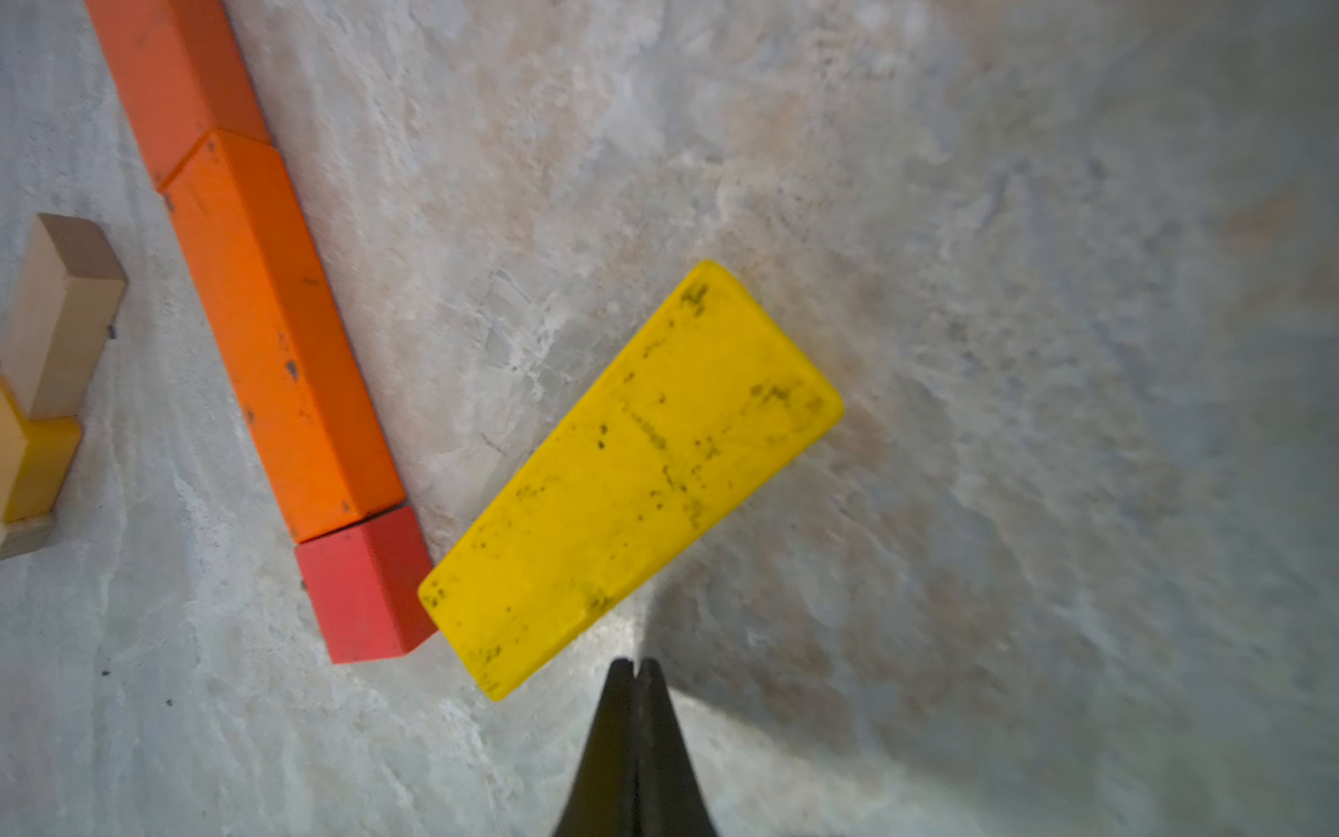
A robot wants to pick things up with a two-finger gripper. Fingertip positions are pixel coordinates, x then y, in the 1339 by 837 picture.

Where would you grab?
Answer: [[529, 396], [697, 610]]

